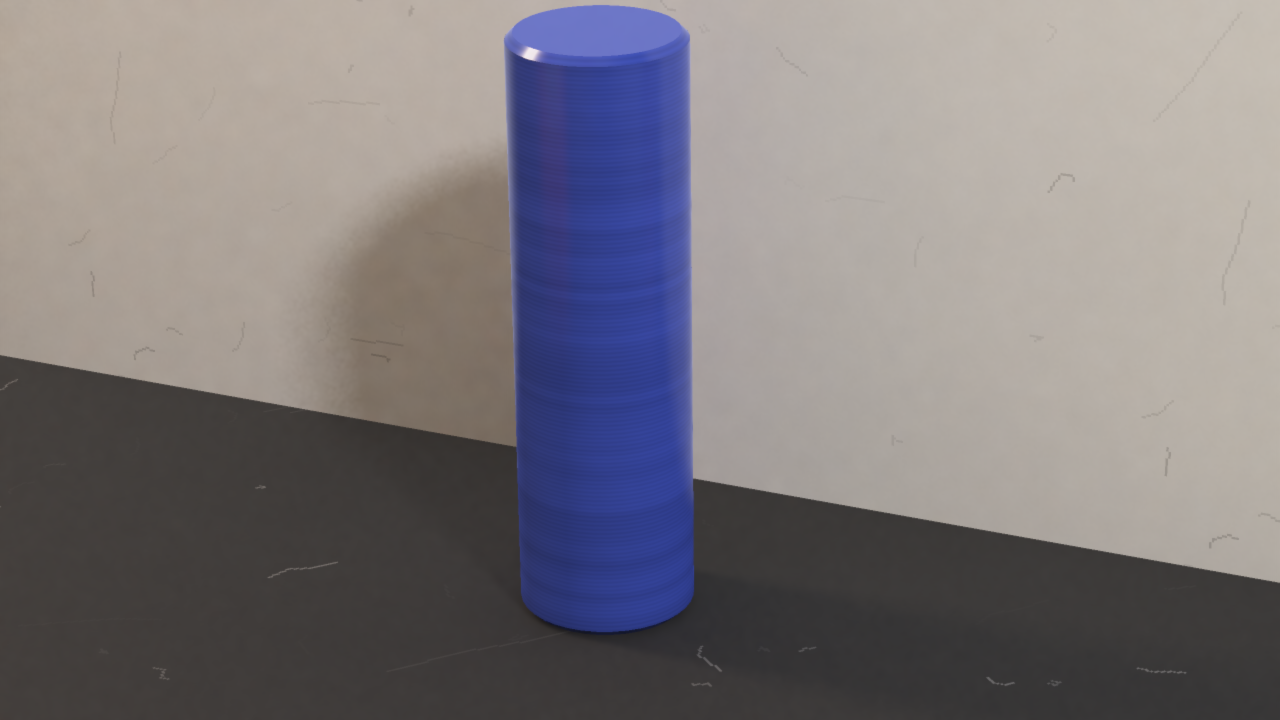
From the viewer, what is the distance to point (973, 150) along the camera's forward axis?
0.46 meters

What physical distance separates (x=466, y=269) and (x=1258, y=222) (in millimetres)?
130

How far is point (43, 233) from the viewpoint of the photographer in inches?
20.96

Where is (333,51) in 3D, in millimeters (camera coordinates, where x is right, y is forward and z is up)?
(-49, 494, 49)

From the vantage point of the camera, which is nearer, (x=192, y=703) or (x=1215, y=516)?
(x=192, y=703)

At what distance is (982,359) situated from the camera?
46.8 cm

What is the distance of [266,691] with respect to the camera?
17.14 inches

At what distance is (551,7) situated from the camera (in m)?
0.47

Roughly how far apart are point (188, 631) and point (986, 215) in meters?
0.13

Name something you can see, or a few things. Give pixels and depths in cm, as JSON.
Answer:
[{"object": "cylinder", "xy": [602, 314], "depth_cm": 42.8}]

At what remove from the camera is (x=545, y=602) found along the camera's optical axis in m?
0.45

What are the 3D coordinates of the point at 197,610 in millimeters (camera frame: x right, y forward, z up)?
(-66, 458, -37)

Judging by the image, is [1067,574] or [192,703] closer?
[192,703]

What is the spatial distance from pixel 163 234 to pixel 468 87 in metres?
0.07

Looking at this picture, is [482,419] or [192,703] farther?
[482,419]

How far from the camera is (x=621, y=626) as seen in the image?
44.7 cm

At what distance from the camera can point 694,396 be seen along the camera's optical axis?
0.49 meters
